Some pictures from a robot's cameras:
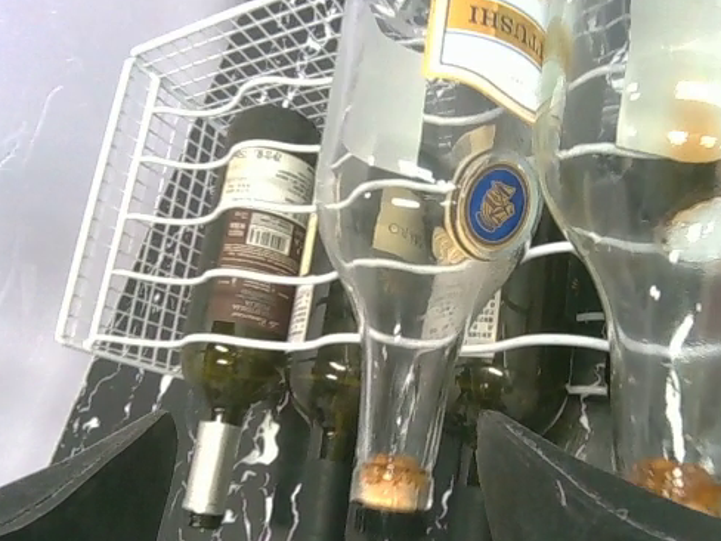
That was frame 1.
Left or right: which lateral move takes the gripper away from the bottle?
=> right
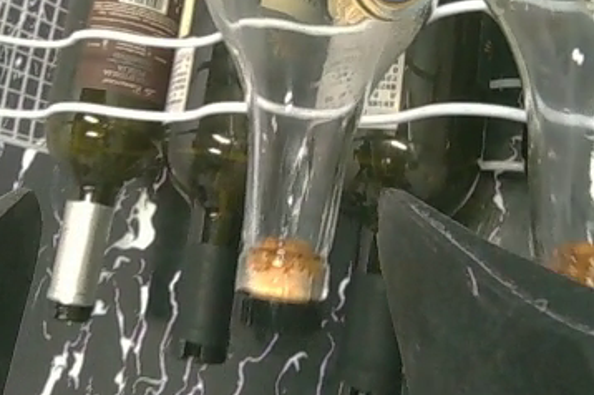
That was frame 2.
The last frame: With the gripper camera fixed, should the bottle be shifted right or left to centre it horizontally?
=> right
